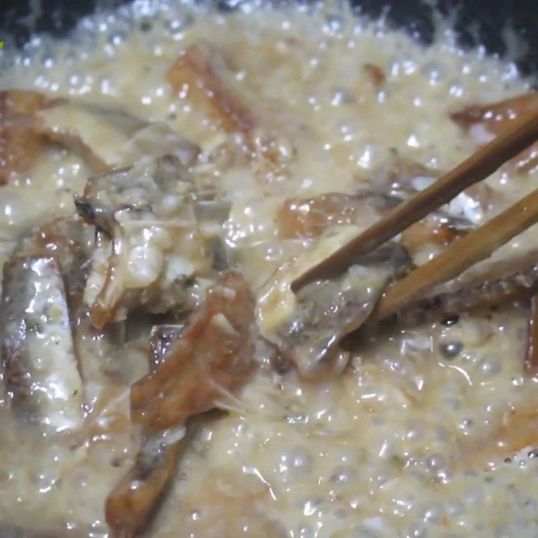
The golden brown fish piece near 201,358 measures 0.7 inches across.
